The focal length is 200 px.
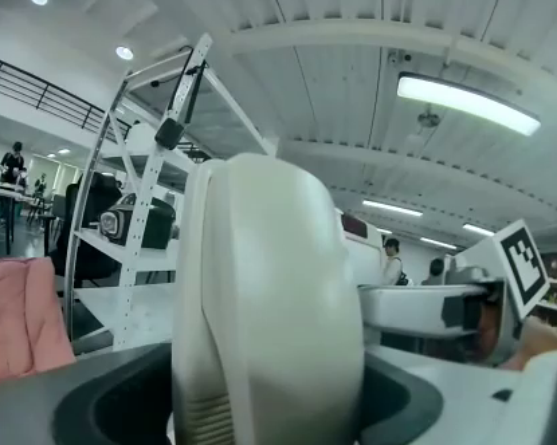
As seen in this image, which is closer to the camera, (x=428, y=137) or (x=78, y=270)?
(x=78, y=270)

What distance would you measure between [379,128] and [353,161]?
30.23 inches

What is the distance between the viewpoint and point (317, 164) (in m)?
3.923

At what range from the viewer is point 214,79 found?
0.787 meters

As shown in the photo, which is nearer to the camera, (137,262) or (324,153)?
(137,262)

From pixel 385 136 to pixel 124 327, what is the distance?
3133 mm

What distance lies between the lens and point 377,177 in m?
3.631

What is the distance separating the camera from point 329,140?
3.003m

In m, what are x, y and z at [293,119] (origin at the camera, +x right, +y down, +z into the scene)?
(0.226, -1.433, 2.706)

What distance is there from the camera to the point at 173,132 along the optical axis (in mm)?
622

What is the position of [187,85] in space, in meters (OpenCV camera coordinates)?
(-0.335, -0.542, 0.660)

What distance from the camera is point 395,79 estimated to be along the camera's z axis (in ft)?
5.123

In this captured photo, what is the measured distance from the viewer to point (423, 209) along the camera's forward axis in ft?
13.818

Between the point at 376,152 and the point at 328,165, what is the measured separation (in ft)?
3.622

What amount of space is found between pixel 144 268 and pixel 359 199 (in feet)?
16.161

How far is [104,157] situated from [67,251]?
544 mm

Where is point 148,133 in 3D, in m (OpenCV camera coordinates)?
(-3.818, -2.790, 5.131)

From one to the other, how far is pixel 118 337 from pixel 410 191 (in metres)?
4.628

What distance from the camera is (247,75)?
5.952 feet

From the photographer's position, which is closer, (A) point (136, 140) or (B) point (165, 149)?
(B) point (165, 149)

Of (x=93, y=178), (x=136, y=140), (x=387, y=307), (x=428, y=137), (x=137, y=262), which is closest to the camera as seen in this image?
(x=387, y=307)

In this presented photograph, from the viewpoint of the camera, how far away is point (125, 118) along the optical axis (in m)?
5.243

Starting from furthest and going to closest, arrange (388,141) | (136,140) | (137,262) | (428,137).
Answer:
(136,140), (388,141), (428,137), (137,262)
